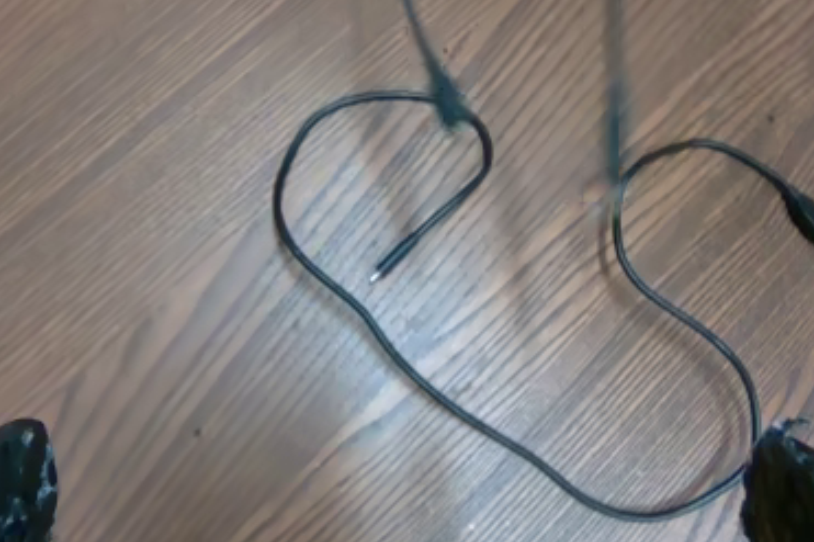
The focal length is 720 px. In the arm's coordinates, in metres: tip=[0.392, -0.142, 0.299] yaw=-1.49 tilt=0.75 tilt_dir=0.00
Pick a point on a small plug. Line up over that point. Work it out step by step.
Small plug: pixel (810, 218)
Where the gripper would land: (365, 437)
Error right in the image ≈ 0.272 m
Error up in the image ≈ 0.131 m
Image right, in the arm's axes = (cos(yaw), sin(yaw)) = (cos(-1.49), sin(-1.49)) = (0.081, -0.997)
Image up, in the arm's axes = (-sin(yaw), cos(yaw)) = (0.997, 0.081)
Move = error right × image right + error up × image up = 0.272 × (0.081, -0.997) + 0.131 × (0.997, 0.081) = (0.153, -0.261) m
Goal = tip + move = (0.392, -0.142) + (0.153, -0.261) = (0.545, -0.403) m
Distance to move = √(0.153² + (-0.261)²) = 0.303 m
Lined up already (within 0.02 m)? 0.303 ≥ 0.02, so no
